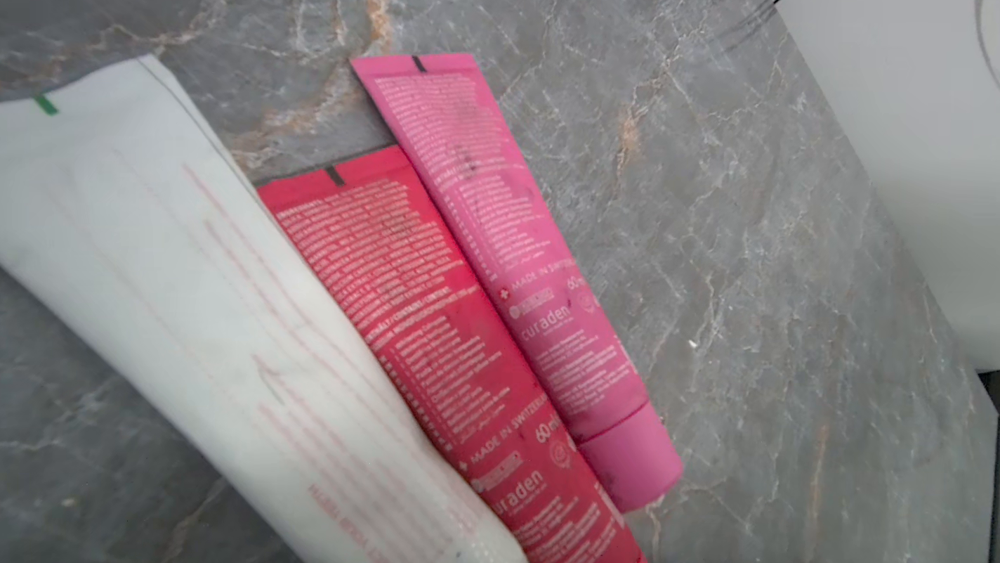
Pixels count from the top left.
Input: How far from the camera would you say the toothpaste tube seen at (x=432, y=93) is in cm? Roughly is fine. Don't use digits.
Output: Fifteen centimetres.
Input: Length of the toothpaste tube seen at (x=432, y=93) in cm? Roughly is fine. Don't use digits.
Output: Fifteen centimetres.
